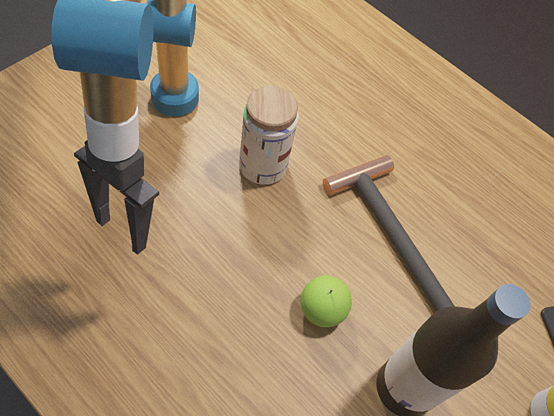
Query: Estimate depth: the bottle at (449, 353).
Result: It's 558 mm away.
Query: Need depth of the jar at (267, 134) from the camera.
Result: That's 766 mm.
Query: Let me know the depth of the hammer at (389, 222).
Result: Roughly 838 mm from the viewpoint.
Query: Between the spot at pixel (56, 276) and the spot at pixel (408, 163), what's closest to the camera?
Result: The spot at pixel (56, 276).
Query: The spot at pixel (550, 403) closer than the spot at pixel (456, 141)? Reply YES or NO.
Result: YES
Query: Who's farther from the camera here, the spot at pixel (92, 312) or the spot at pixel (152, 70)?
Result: That would be the spot at pixel (152, 70).
